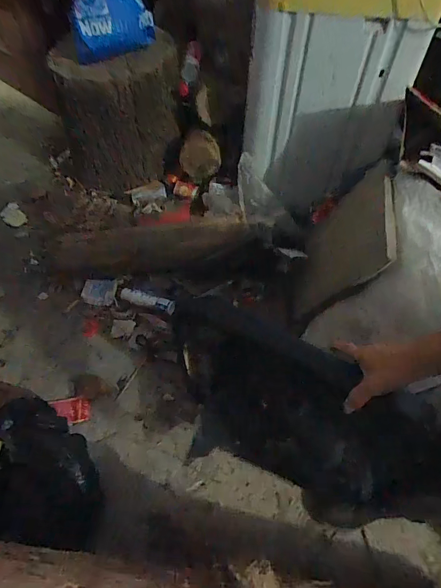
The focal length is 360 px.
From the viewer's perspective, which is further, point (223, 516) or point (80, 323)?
point (80, 323)

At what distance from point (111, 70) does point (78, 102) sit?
232 millimetres

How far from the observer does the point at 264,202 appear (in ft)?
3.818

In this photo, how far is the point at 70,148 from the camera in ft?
4.547

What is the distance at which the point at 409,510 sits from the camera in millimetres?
679

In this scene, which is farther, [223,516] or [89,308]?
[89,308]

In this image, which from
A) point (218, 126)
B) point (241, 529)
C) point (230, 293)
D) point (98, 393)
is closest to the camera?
point (241, 529)

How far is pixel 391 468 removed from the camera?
630 mm

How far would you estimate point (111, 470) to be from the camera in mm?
884

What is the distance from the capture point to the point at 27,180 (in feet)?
4.989

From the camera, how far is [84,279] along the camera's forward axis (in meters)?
1.188

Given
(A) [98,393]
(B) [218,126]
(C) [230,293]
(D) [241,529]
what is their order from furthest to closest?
(B) [218,126] → (C) [230,293] → (A) [98,393] → (D) [241,529]

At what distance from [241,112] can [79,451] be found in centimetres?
114.7

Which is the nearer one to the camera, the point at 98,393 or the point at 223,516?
the point at 223,516

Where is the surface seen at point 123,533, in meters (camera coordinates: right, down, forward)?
(-0.216, 0.532, 0.795)

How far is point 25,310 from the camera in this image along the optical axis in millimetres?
1166

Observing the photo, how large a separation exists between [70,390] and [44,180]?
37.13 inches

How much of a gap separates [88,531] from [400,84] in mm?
1347

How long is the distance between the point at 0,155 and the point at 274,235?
129.4 centimetres

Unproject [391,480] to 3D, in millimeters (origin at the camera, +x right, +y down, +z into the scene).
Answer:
(305, 333, 641)

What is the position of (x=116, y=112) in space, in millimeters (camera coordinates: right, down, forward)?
(-351, -611, 1206)

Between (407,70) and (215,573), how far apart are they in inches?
47.71

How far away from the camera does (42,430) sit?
34.47 inches
